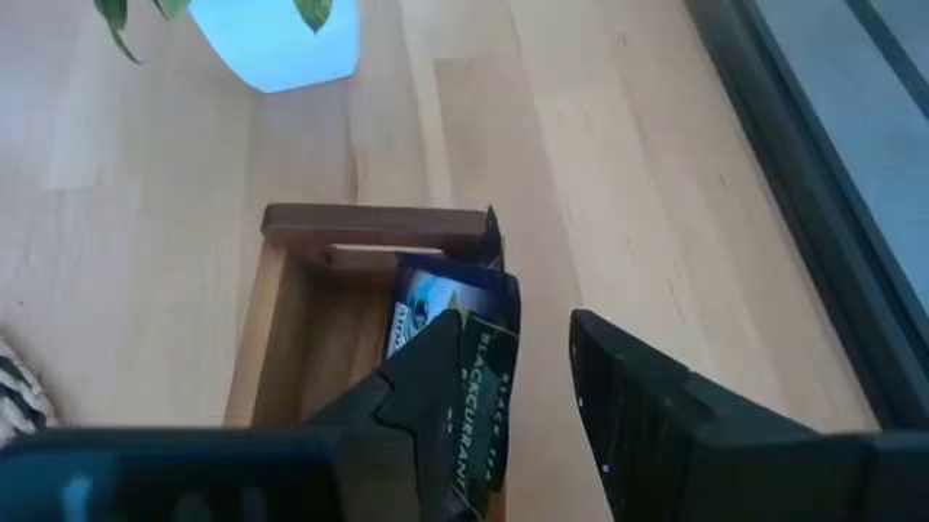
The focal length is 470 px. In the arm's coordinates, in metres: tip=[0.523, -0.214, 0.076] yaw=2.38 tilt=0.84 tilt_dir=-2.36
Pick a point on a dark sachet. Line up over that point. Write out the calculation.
Dark sachet: at (472, 348)
Spot straight below the gripper: (506, 343)
Gap right in the picture ≈ -0.008 m
Gap up in the picture ≈ -0.001 m
Picture right, in the arm's axes = (cos(yaw), sin(yaw)) = (cos(2.38), sin(2.38)) = (-0.724, 0.690)
Picture up, in the arm's axes = (-sin(yaw), cos(yaw)) = (-0.690, -0.724)
Move = gap right × picture right + gap up × picture up = -0.008 × (-0.724, 0.690) + (-0.001) × (-0.690, -0.724) = (0.006, -0.005) m
Goal = tip + move = (0.523, -0.214) + (0.006, -0.005) = (0.529, -0.219) m
Distance to move = √(0.006² + (-0.005)²) = 0.008 m
Lined up before moving (within 0.02 m)? 0.008 < 0.02, so yes
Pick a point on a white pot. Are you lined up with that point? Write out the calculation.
White pot: at (276, 42)
Spot straight below the gripper: (506, 343)
Gap right in the picture ≈ -0.091 m
Gap up in the picture ≈ 0.145 m
Picture right, in the arm's axes = (cos(yaw), sin(yaw)) = (cos(2.38), sin(2.38)) = (-0.724, 0.690)
Picture up, in the arm's axes = (-sin(yaw), cos(yaw)) = (-0.690, -0.724)
Move = gap right × picture right + gap up × picture up = -0.091 × (-0.724, 0.690) + 0.145 × (-0.690, -0.724) = (-0.034, -0.168) m
Goal = tip + move = (0.523, -0.214) + (-0.034, -0.168) = (0.489, -0.382) m
Distance to move = √((-0.034)² + (-0.168)²) = 0.171 m
Lined up (within 0.02 m)? 0.171 ≥ 0.02, so no
